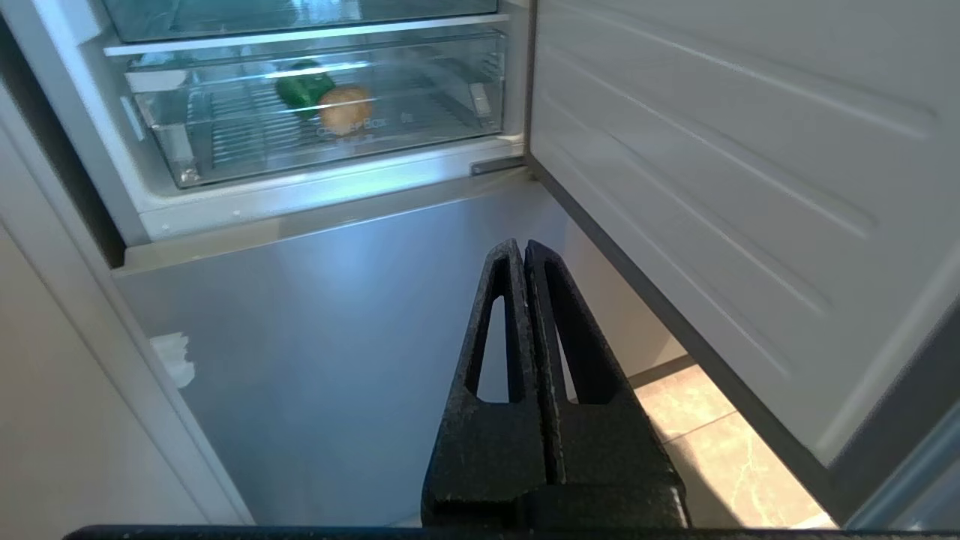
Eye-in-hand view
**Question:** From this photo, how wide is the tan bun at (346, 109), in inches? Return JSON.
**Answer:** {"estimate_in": 2.7}

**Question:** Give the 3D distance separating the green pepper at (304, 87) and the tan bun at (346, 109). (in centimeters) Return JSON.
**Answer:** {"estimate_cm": 5.9}

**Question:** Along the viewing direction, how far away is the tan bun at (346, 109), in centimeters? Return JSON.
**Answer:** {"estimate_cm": 65.8}

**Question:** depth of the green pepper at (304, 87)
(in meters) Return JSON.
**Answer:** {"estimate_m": 0.622}

